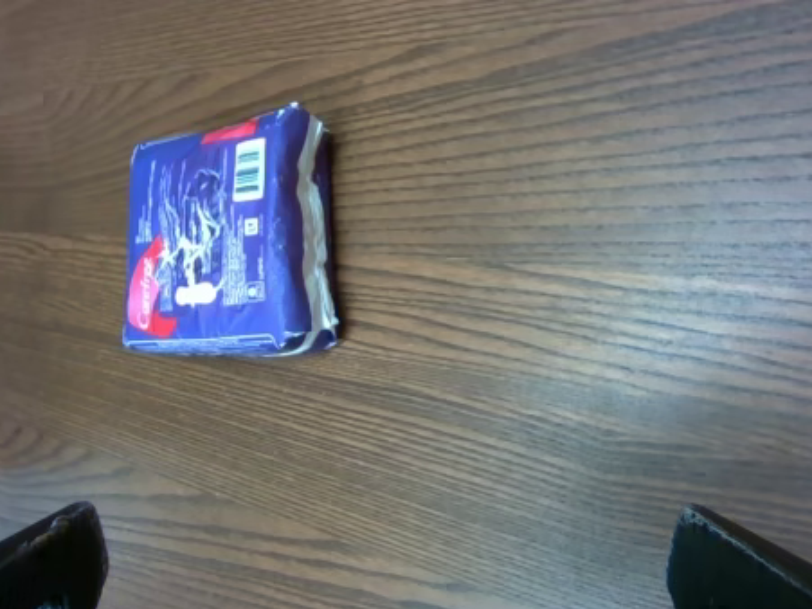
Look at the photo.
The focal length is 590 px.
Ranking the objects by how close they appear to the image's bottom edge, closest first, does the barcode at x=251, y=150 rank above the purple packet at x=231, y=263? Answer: No
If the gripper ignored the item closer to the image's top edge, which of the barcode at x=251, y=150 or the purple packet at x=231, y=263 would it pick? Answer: The purple packet
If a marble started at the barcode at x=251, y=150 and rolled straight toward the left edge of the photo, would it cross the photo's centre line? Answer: No
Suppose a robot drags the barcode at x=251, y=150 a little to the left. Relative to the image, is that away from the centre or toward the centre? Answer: Away from the centre
